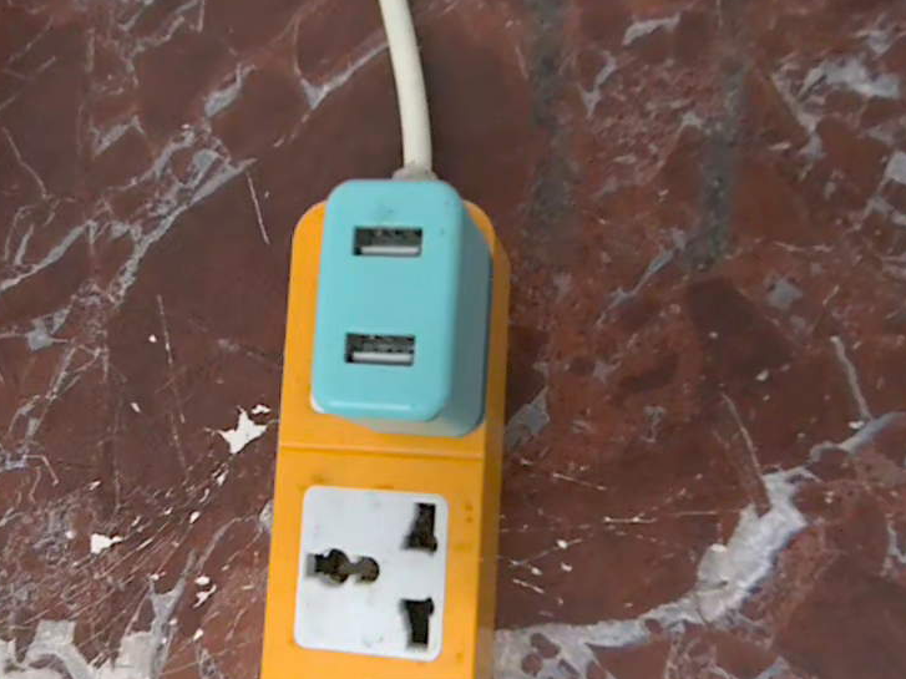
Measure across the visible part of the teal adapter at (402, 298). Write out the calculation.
Actual size ≈ 4.2 cm
Endpoints: (396, 430), (409, 180)
Apparent size = sqrt((409 - 396)^2 + (430 - 180)^2) = 250 px
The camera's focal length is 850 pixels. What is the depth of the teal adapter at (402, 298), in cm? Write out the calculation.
Distance = focal length * actual size / apparent size = 850 * 4.2 / 250 = 14.3 cm
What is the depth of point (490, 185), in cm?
22.7
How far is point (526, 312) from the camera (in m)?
0.221
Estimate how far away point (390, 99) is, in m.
0.235
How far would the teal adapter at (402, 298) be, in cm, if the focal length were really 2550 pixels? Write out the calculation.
Distance = focal length * actual size / apparent size = 2550 * 4.2 / 250 = 42.8 cm
